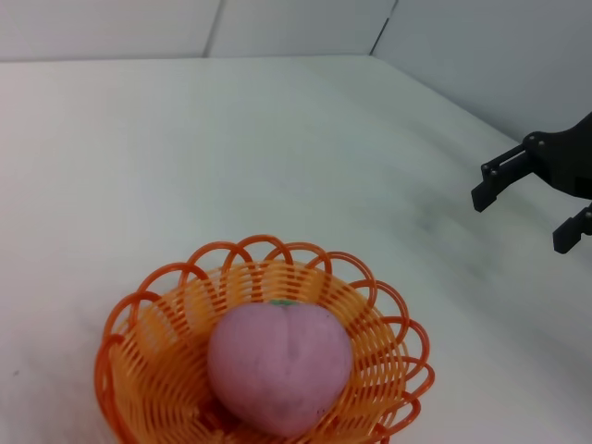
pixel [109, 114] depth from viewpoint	44.4 cm.
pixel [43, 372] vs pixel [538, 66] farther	Pixel [538, 66].
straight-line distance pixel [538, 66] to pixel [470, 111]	10.8 cm.
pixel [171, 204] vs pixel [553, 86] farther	Pixel [553, 86].
